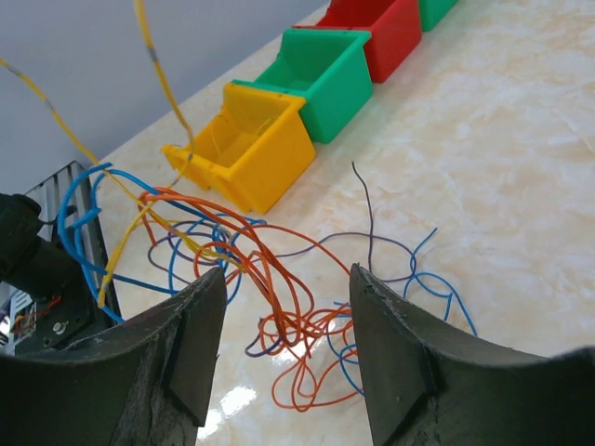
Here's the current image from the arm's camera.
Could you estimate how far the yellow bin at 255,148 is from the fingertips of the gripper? It's 0.237m.
